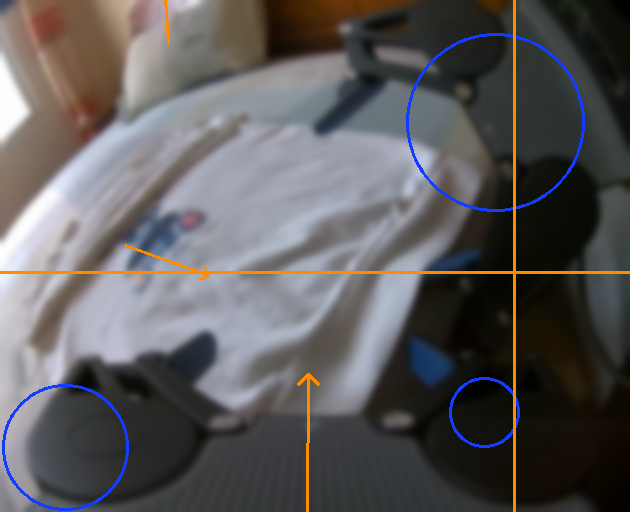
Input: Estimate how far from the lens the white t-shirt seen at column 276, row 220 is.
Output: 241 mm.
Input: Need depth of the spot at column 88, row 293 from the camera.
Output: 257 mm.
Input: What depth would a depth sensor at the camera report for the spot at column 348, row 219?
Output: 215 mm.
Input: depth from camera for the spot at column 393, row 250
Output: 187 mm.
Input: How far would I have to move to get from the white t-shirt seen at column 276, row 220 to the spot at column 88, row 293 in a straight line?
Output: 230 mm.
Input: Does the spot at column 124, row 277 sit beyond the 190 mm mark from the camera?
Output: Yes.
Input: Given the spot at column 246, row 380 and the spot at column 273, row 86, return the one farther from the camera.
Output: The spot at column 273, row 86.
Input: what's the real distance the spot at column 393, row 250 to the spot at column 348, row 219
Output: 45 mm.
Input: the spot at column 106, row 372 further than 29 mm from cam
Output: Yes.
